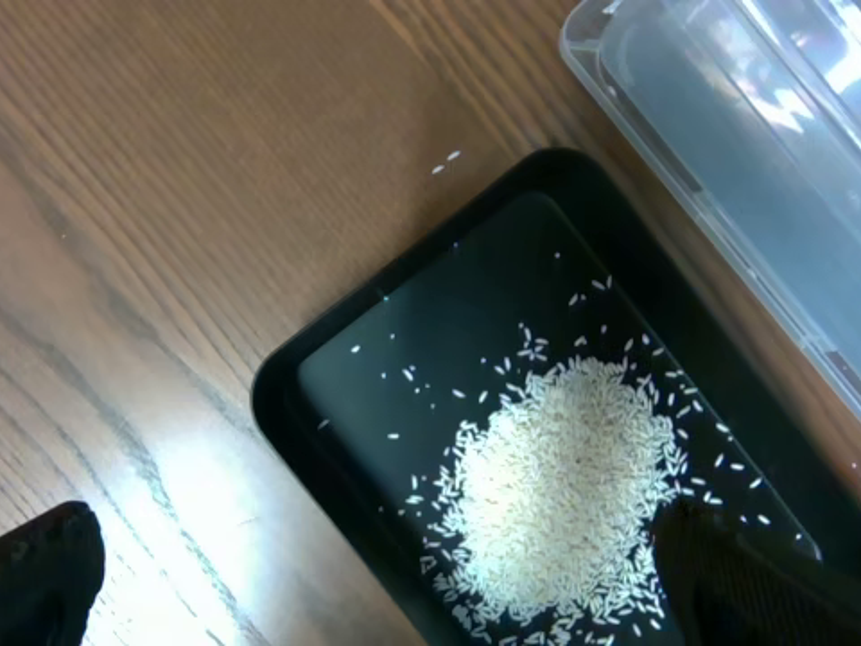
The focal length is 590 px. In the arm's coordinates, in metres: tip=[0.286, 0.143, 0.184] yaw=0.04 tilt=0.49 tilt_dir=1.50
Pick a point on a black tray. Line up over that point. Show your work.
Black tray: at (551, 234)
Where the gripper would land: (348, 406)
Error right in the picture ~ 0.100 m
Error up in the picture ~ 0.086 m
Picture right, in the arm's axes = (cos(yaw), sin(yaw)) = (cos(0.04), sin(0.04)) = (0.999, 0.040)
Picture up, in the arm's axes = (-sin(yaw), cos(yaw)) = (-0.040, 0.999)
Move = error right * picture right + error up * picture up = 0.100 * (0.999, 0.040) + 0.086 * (-0.040, 0.999) = (0.096, 0.090) m
Goal = tip + move = (0.286, 0.143) + (0.096, 0.090) = (0.382, 0.233) m
Length of the move = sqrt(0.096**2 + 0.090**2) = 0.132 m
Lined up before the move (within 0.02 m)? 0.132 >= 0.02, so no
